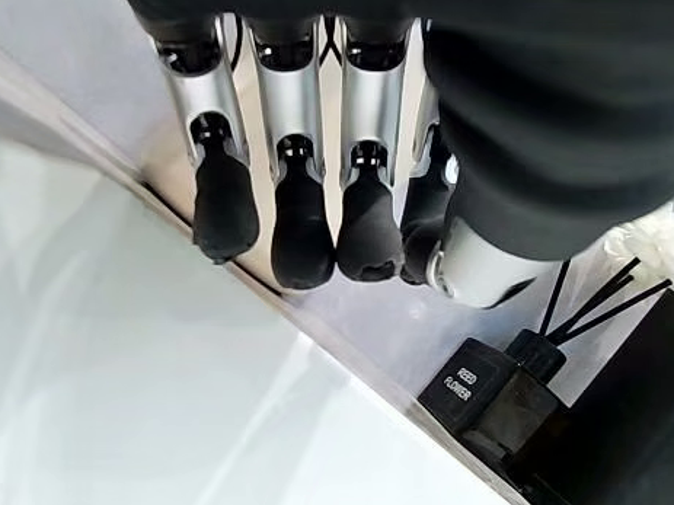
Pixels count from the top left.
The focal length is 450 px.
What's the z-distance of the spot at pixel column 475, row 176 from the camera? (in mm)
77mm
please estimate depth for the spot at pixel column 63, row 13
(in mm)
210mm
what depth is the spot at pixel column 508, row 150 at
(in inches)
2.6in
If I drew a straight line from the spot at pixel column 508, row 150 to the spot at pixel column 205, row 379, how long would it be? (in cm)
10.8cm
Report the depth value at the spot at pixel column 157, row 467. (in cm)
12.5cm
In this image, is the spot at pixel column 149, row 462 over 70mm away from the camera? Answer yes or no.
Yes
